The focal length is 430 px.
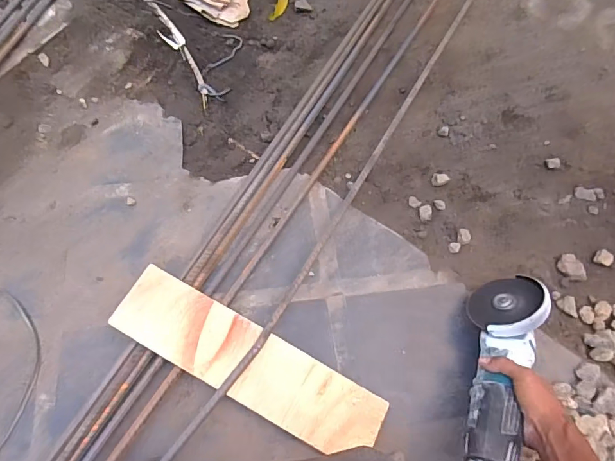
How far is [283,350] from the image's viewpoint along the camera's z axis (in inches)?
24.73

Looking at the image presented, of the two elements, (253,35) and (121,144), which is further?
(253,35)

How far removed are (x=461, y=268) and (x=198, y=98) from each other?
585mm

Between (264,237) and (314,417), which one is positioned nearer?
(314,417)

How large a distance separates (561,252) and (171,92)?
777mm

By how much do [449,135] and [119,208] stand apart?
0.640 metres

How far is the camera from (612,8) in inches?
39.83

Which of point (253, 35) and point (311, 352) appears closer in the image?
point (311, 352)

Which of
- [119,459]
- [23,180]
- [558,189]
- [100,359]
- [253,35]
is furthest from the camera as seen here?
[253,35]

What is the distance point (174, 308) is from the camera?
626 millimetres

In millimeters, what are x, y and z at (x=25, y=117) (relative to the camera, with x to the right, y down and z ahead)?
(-521, -207, 765)

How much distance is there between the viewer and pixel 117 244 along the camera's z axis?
28.06 inches

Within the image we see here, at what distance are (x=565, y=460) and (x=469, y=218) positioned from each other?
42.1cm

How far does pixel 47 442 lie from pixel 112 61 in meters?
0.670

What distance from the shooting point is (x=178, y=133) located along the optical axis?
80.7 cm

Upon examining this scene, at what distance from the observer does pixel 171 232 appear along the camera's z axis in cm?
72.7

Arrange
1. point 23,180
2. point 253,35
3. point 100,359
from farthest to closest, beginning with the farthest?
point 253,35 > point 23,180 > point 100,359

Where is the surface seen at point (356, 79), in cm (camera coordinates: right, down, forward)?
(9.9, -30.9, 89.1)

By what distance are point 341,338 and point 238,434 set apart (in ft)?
0.673

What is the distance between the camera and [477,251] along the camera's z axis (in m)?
0.773

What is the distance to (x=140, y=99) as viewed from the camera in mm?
814

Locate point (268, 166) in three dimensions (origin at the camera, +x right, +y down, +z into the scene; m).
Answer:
(-0.072, -0.115, 0.775)

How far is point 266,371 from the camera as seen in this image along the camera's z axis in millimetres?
616
